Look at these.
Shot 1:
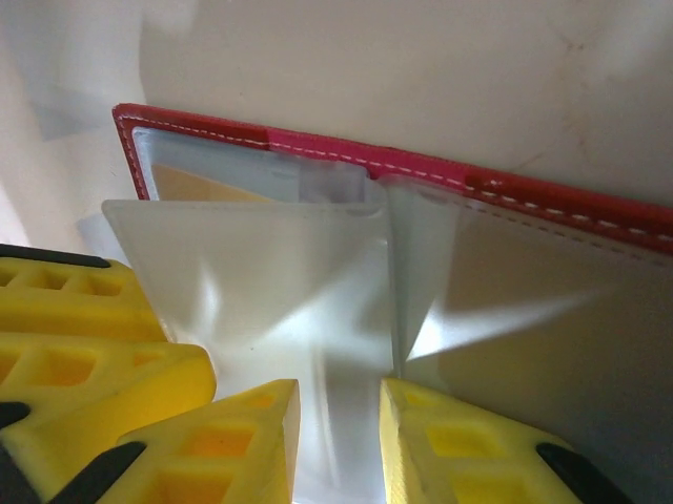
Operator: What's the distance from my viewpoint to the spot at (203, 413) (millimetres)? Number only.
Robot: 73
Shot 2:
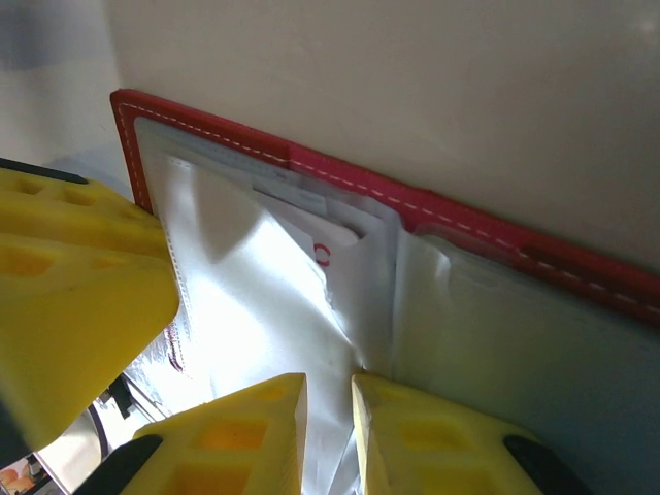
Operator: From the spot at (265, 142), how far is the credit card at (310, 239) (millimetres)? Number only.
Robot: 20
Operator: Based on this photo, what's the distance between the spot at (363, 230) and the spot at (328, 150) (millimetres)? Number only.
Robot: 15
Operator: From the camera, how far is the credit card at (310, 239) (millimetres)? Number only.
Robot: 76
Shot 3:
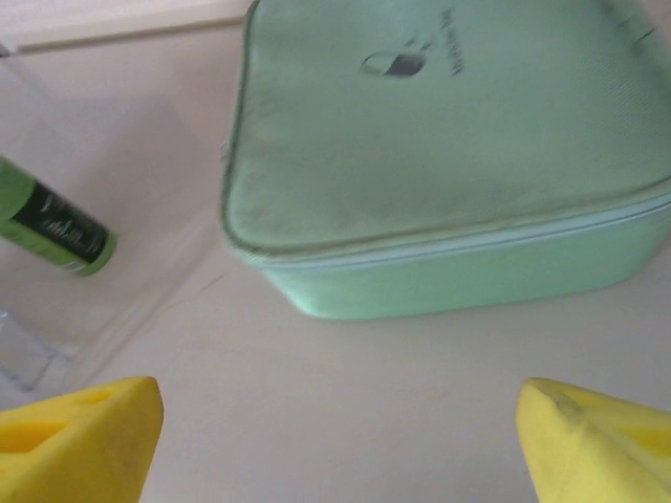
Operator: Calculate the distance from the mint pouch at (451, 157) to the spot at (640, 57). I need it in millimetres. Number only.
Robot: 98
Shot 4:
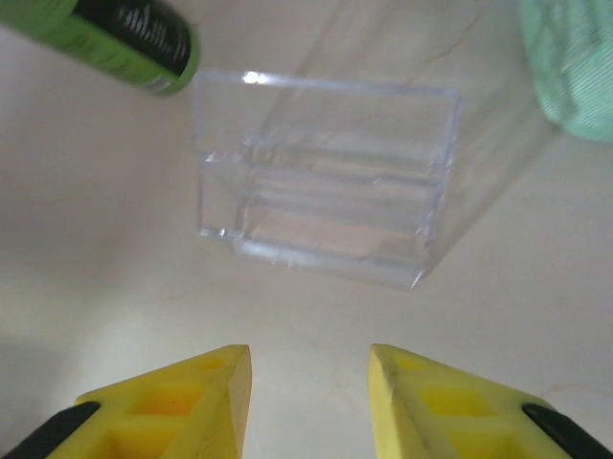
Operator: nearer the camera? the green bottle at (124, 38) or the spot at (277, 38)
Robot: green bottle at (124, 38)
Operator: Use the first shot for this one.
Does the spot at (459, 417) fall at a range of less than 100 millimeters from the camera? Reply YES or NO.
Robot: YES
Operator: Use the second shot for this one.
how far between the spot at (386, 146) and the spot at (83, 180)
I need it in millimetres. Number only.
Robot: 99
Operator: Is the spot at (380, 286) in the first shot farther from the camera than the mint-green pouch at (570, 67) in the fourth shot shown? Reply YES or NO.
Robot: NO
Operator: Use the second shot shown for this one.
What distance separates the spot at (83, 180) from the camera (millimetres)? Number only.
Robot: 119
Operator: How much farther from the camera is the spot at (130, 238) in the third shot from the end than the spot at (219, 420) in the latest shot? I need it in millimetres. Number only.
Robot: 38
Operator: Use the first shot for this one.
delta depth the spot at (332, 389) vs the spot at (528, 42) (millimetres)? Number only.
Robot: 50
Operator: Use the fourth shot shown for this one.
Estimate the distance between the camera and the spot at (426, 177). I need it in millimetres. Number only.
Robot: 190
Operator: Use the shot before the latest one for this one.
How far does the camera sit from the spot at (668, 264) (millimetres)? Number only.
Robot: 223
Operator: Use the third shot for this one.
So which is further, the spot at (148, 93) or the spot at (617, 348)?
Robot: spot at (148, 93)
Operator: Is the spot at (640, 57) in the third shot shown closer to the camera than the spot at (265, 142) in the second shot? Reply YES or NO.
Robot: NO
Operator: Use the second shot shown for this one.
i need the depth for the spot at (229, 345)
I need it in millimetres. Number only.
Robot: 122
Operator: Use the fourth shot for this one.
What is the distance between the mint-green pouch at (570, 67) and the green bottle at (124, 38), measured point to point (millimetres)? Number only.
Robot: 181
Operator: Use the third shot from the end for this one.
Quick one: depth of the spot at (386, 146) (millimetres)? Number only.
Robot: 62
